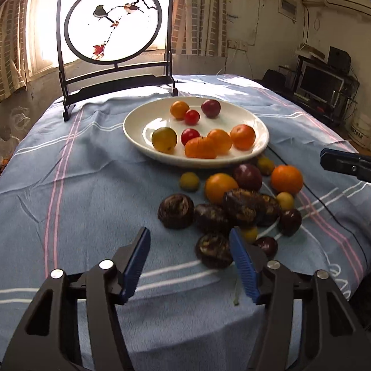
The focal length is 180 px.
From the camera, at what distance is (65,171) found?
235mm

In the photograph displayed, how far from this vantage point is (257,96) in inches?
21.68

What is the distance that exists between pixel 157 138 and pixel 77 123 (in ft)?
0.90

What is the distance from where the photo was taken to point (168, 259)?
15.4cm

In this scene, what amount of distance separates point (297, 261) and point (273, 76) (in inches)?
57.79

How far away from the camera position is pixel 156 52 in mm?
951

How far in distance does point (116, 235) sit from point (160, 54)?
1.26m

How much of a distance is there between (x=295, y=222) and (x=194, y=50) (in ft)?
3.76

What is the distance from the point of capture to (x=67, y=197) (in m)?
0.20

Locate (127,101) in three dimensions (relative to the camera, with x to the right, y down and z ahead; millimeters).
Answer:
(-172, -246, 457)

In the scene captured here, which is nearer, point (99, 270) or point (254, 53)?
point (99, 270)

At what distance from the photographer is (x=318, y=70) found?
96.3cm

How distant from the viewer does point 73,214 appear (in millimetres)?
182

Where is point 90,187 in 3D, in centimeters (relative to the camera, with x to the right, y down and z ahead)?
(-12.8, 0.3, 21.4)

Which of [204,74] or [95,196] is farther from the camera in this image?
[204,74]

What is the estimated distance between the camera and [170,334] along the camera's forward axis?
0.320 ft

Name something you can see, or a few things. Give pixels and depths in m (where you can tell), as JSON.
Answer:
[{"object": "striped blue tablecloth", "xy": [63, 185], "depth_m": 0.213}, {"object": "dark plum", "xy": [247, 177], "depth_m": 0.195}, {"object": "black stand", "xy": [114, 31]}, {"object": "white plate", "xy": [134, 125], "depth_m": 0.295}]

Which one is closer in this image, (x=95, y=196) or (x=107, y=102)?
(x=95, y=196)
